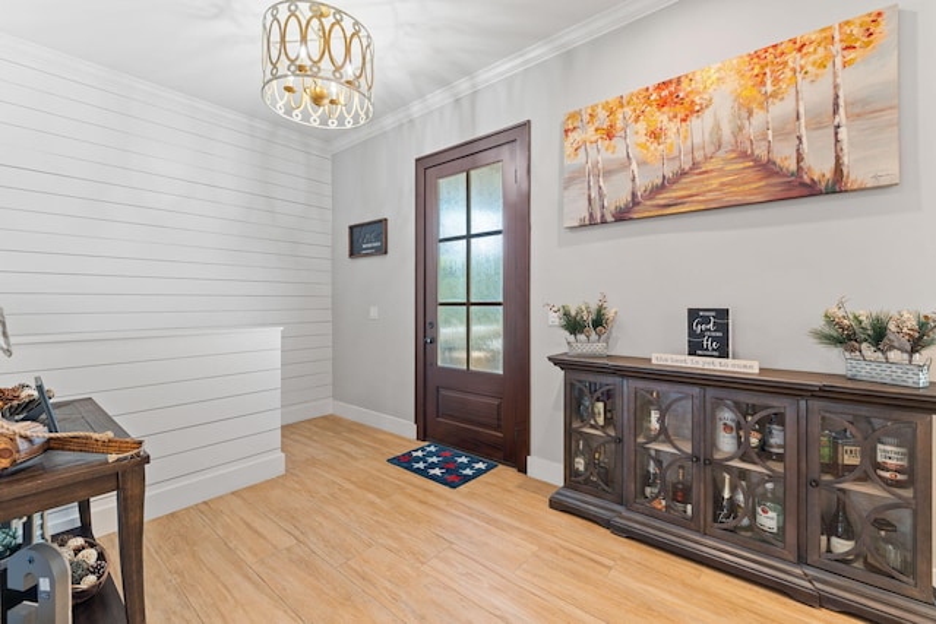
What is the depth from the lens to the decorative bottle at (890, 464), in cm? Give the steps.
Edge pixels: (893, 437), (893, 486)
Physical size across the view ≈ 18.5 cm
Size in pixels = 486 − 437 = 49 px
Focal length ≈ 410 px
Depth = focal length × physical size / size in pixels = 410 × 18.5 / 49 = 154.8 cm
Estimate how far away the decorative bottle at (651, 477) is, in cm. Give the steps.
Edge pixels: (652, 456), (649, 499)
Physical size across the view ≈ 22.3 cm
Size in pixels = √((652 − 649)² + (499 − 456)²) = 43 px
Depth = focal length × physical size / size in pixels = 410 × 22.3 / 43 = 212.6 cm
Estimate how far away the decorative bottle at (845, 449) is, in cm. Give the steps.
Edge pixels: (846, 429), (847, 473)
Physical size across the view ≈ 17.6 cm
Size in pixels = √((847 − 846)² + (473 − 429)²) = 44 px
Depth = focal length × physical size / size in pixels = 410 × 17.6 / 44 = 164.0 cm
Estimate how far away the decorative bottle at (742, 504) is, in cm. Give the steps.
Edge pixels: (739, 479), (744, 527)
Physical size across the view ≈ 21.9 cm
Size in pixels = √((744 − 739)² + (527 − 479)²) = 48 px
Depth = focal length × physical size / size in pixels = 410 × 21.9 / 48 = 187.1 cm
